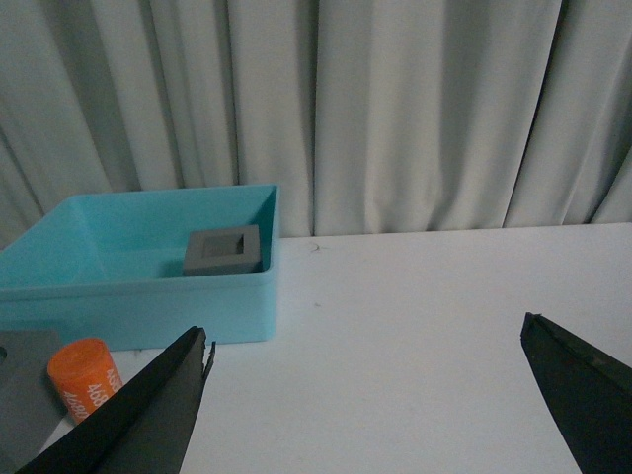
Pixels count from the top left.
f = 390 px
Question: I'd like the distance from the camera to the square-recess cube at x=224, y=250.
Answer: Roughly 0.491 m.

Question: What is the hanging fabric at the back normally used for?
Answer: It is a curtain, normally used to block light or screen off a space.

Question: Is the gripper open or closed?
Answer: The gripper is open, with its two black fingers spread wide apart.

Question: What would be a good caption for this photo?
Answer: A blue bin with a dark grey block inside sits on a white table beside an orange cylinder, in front of a pale curtain.

